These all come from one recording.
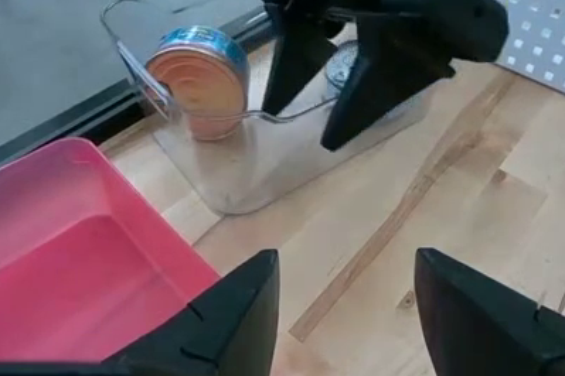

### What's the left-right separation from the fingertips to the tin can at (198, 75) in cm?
left: 8.4 centimetres

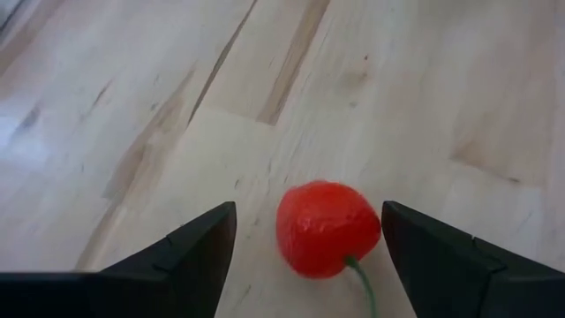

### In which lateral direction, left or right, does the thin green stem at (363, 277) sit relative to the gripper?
right

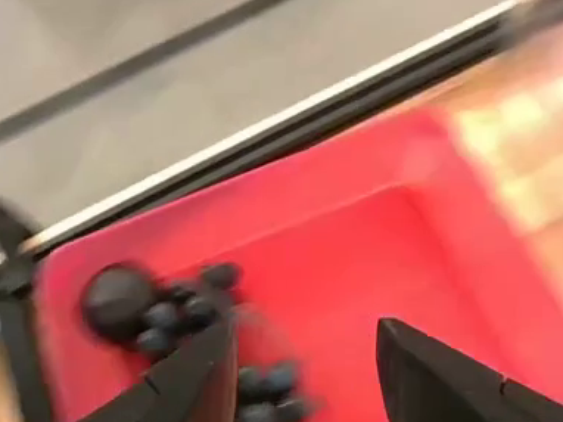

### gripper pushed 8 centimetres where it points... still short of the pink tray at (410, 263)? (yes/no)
yes

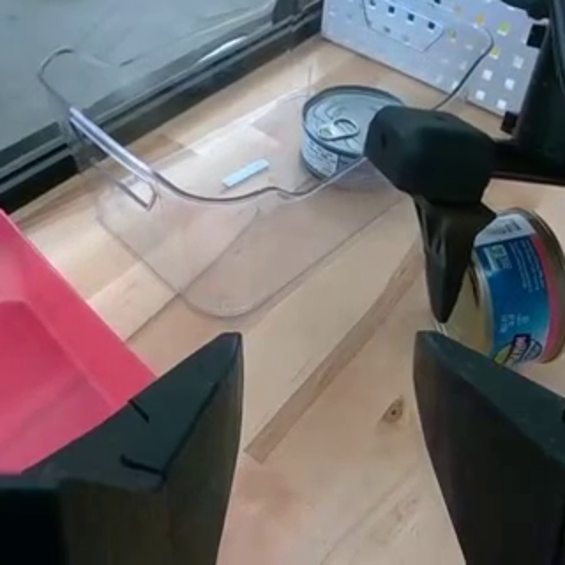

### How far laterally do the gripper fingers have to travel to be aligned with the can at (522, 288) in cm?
right: 10.3 centimetres

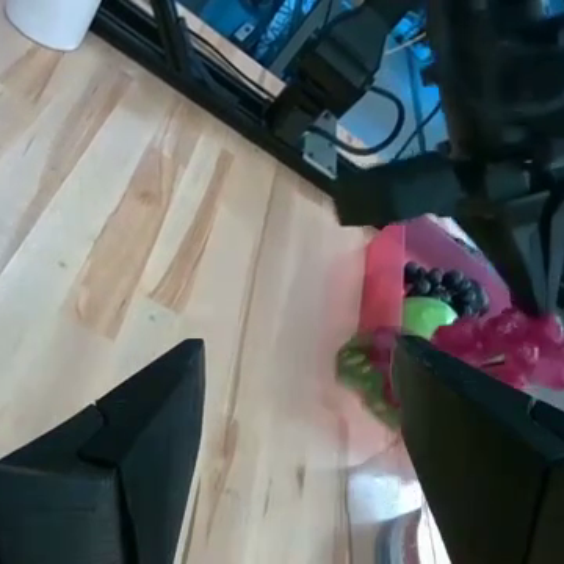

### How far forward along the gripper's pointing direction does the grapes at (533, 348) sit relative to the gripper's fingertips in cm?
14.1 centimetres

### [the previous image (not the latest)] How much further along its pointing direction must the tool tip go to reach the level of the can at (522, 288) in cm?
15.0 centimetres

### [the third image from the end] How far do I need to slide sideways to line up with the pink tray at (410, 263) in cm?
right: 8.3 centimetres

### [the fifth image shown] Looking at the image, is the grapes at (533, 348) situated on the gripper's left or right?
right

